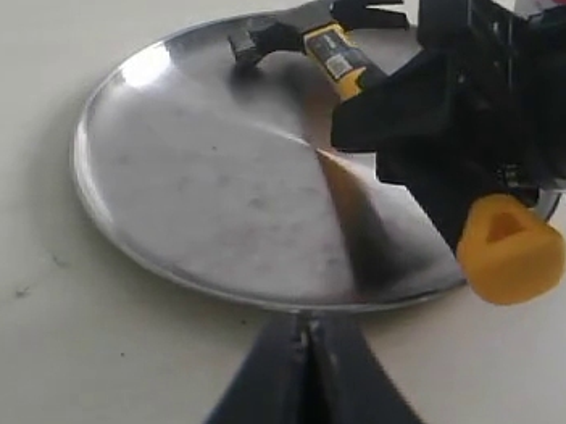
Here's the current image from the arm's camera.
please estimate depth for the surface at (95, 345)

About 341 millimeters from the camera.

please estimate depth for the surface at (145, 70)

About 485 millimeters from the camera.

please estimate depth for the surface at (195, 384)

About 326 millimeters from the camera.

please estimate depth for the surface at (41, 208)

About 405 millimeters from the camera.

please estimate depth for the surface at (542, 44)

About 282 millimeters from the camera.

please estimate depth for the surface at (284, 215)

About 400 millimeters from the camera.

